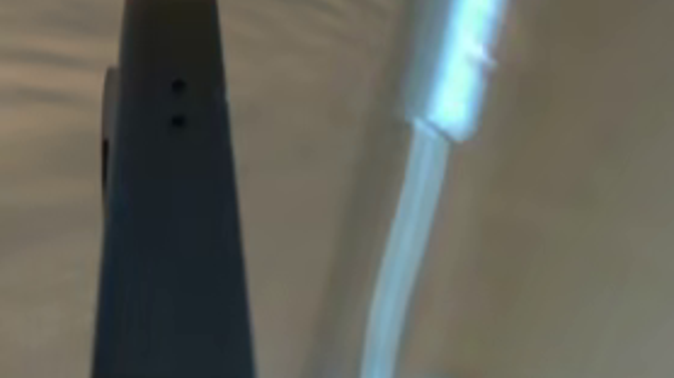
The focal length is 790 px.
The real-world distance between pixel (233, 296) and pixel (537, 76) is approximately 83.8 cm.
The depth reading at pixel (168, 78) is 9.7 cm.
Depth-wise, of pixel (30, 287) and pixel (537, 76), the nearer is pixel (30, 287).
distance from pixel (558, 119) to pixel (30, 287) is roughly 74.6 cm
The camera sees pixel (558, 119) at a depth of 87.6 cm.
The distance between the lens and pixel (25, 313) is 20.2 cm.
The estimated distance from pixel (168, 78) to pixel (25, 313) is 13.2 cm.
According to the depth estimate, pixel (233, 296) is 7.6 cm from the camera.
